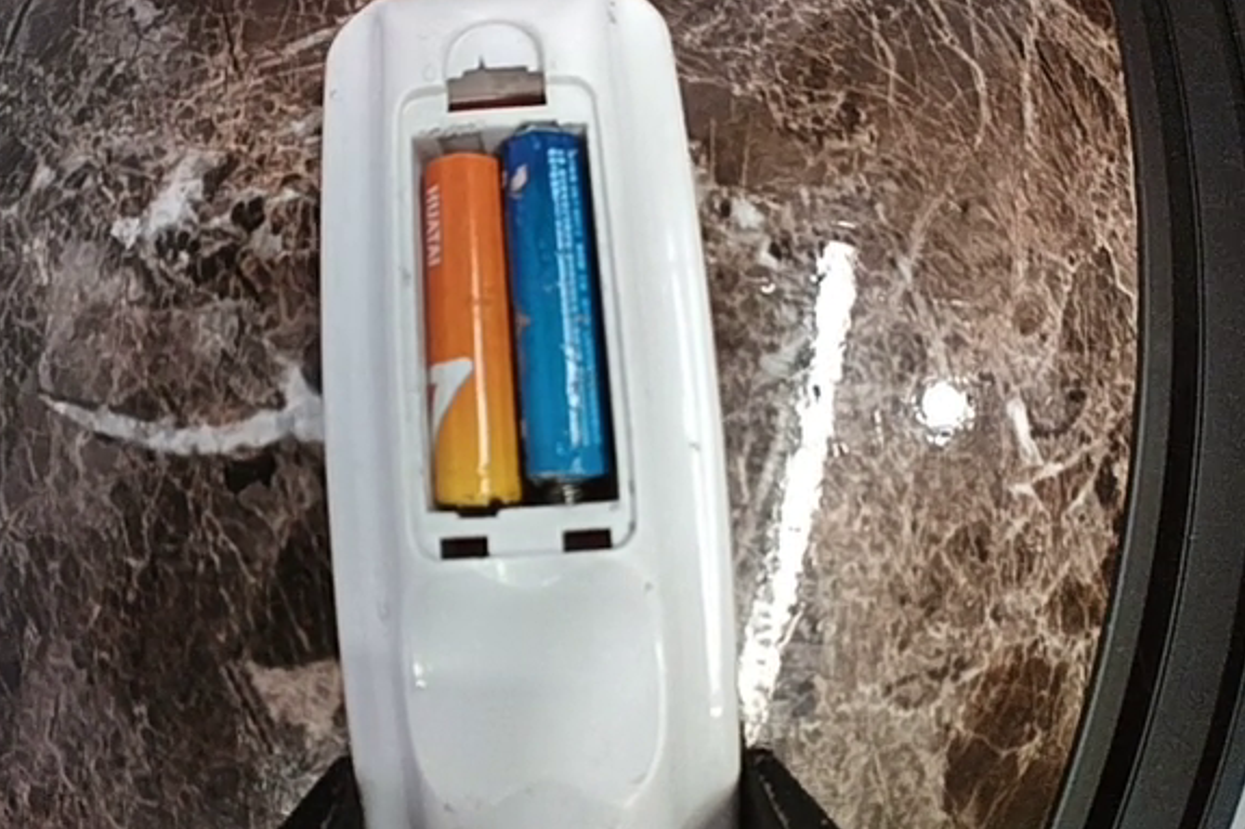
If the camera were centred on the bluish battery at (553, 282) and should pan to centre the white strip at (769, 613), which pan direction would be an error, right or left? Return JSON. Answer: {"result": "left"}
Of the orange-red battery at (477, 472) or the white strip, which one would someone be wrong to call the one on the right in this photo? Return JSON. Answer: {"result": "the orange-red battery"}
